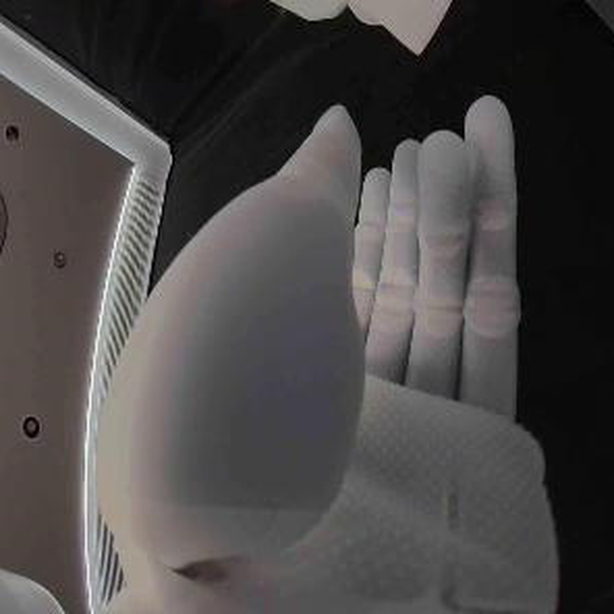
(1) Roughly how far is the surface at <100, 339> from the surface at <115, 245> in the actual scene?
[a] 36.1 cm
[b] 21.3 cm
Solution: [a]
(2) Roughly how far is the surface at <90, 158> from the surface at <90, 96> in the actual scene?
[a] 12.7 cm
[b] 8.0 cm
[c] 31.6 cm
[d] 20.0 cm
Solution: [c]
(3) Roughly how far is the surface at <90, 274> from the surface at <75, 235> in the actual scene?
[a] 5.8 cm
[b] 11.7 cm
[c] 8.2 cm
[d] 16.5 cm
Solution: [d]
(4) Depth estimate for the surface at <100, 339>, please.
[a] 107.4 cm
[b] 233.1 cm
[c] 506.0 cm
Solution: [a]
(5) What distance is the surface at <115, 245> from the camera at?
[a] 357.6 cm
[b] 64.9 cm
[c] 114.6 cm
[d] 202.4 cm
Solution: [c]
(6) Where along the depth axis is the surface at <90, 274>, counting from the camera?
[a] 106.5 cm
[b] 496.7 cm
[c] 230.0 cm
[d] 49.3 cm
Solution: [a]
